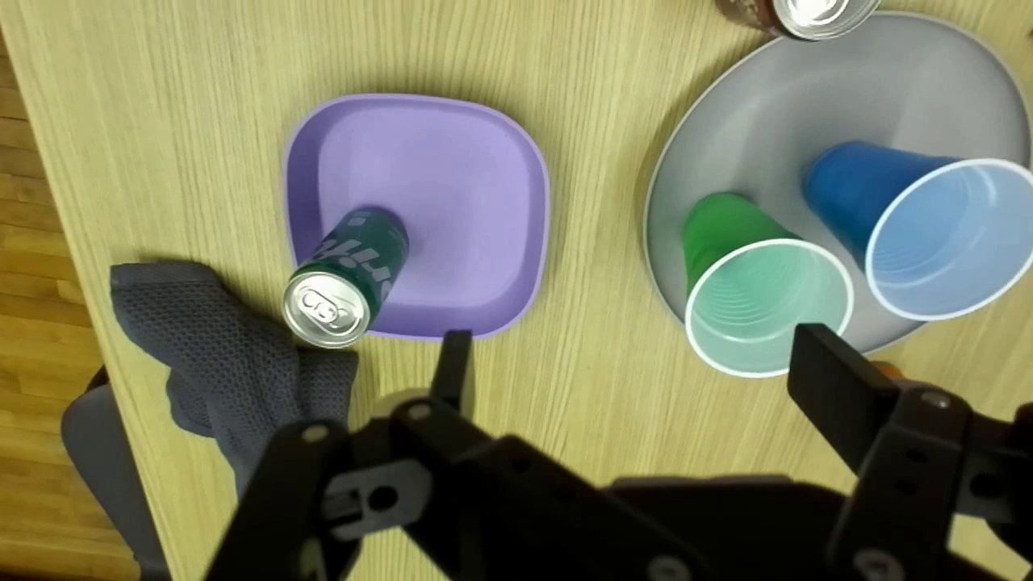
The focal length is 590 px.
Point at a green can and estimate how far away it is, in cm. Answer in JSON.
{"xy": [342, 281], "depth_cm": 34.4}
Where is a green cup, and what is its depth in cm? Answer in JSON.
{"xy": [769, 283], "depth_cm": 40.8}
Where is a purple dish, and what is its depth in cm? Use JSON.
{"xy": [421, 156], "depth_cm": 41.8}
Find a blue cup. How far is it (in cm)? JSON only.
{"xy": [926, 215], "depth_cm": 37.3}
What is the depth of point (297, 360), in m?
0.46
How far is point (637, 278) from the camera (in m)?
0.46
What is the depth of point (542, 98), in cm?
39.9
